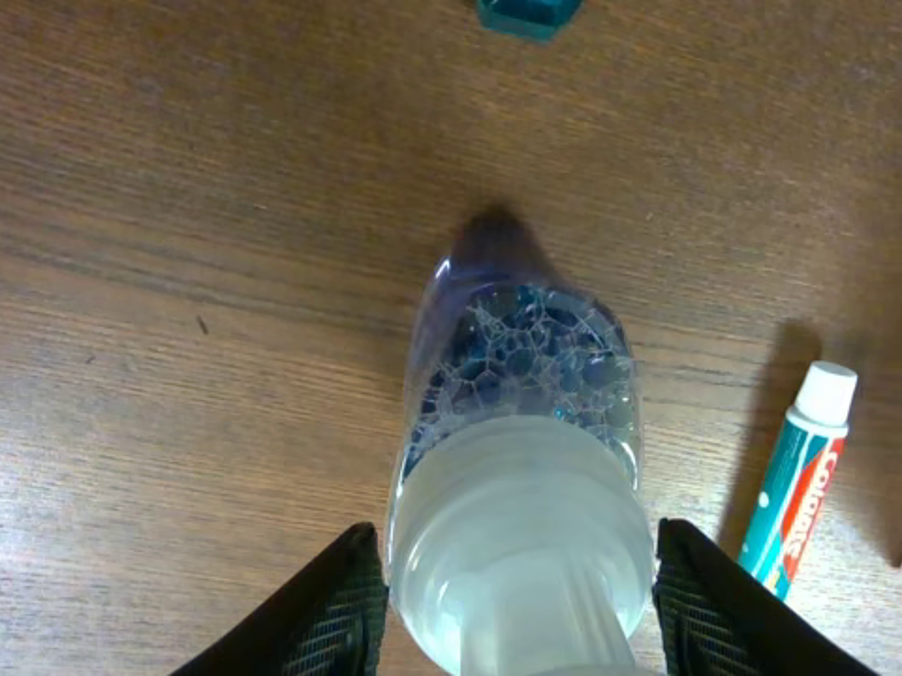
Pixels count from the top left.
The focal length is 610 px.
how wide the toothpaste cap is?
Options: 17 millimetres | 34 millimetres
17 millimetres
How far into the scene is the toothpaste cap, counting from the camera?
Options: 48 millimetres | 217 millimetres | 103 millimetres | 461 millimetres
217 millimetres
